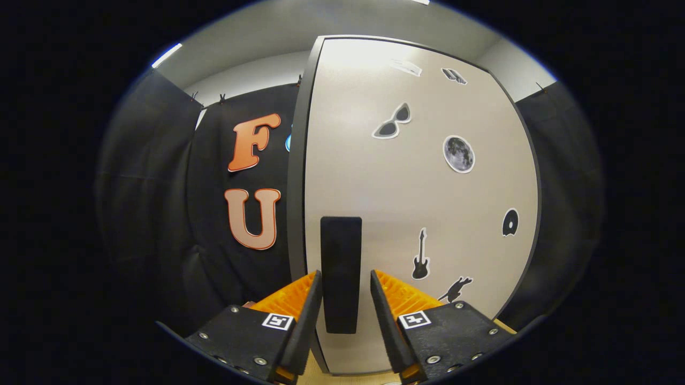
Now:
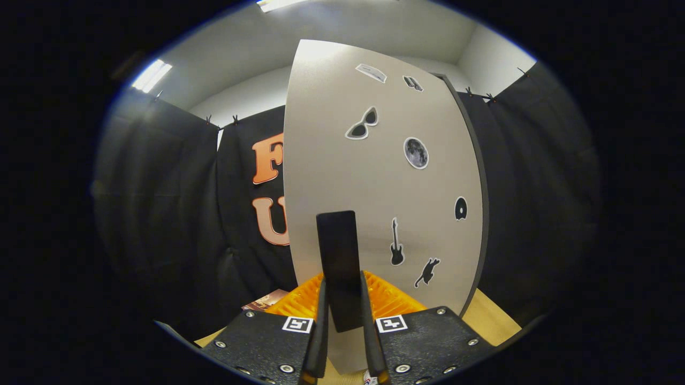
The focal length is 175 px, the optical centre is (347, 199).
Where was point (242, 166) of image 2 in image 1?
[219, 149]
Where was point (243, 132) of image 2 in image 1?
[227, 113]
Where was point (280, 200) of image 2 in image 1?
[258, 193]
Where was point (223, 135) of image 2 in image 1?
[205, 114]
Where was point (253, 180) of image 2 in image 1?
[228, 167]
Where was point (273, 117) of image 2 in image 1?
[264, 100]
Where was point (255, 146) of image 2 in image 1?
[236, 128]
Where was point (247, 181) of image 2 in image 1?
[222, 168]
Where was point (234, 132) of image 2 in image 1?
[218, 112]
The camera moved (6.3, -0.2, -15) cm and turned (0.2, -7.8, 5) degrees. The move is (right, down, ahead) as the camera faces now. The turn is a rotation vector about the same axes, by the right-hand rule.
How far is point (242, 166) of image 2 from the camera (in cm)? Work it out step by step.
Match in image 1: (219, 149)
Lens distortion: too large to triangulate
Depth ≈ 93.2 cm
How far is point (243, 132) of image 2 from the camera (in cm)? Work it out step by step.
Match in image 1: (227, 113)
Lens distortion: too large to triangulate
Depth ≈ 96.6 cm
